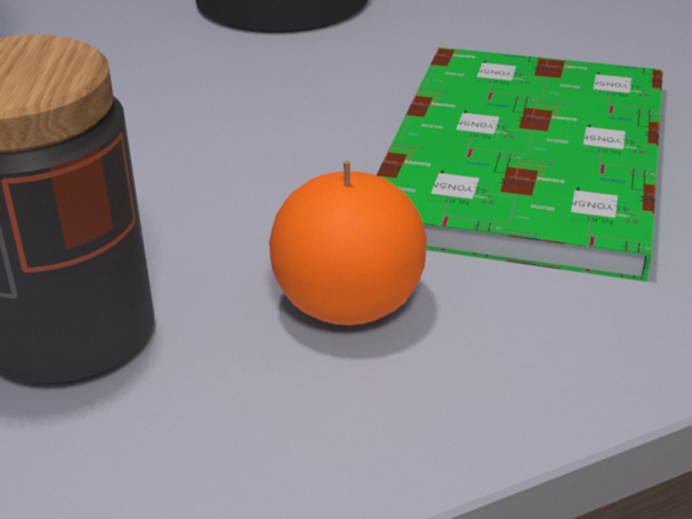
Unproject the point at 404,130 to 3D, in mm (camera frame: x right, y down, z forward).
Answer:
(29, -65, 523)

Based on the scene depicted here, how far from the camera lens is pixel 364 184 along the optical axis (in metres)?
0.398

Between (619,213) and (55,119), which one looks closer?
(55,119)

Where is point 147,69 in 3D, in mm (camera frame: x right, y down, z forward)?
(-118, -113, 618)

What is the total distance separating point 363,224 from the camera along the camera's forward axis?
38.4cm

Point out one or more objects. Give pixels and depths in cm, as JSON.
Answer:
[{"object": "book", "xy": [533, 160], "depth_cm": 49.6}]

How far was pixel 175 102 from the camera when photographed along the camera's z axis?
582 mm

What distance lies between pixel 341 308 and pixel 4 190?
5.08 inches

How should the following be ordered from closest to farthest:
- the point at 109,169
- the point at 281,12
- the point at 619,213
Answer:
1. the point at 109,169
2. the point at 619,213
3. the point at 281,12

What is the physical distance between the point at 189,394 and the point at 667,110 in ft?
1.061

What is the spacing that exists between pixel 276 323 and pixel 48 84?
0.135m

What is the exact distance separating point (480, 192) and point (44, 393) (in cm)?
20.9

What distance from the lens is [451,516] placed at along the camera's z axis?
34.0 centimetres

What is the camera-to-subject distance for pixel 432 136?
0.517 m

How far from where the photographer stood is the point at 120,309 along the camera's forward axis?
1.253 ft

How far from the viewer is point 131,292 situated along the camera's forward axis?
15.16 inches

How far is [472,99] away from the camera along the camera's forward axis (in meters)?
0.549

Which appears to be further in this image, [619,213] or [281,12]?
[281,12]
